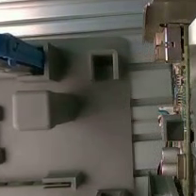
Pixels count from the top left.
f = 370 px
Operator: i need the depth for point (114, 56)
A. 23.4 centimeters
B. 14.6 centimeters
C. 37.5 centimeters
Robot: C
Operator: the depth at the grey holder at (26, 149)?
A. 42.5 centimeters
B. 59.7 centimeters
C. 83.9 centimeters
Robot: A
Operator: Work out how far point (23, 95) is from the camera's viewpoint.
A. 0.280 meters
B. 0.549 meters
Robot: A
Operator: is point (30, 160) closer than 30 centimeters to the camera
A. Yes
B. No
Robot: B
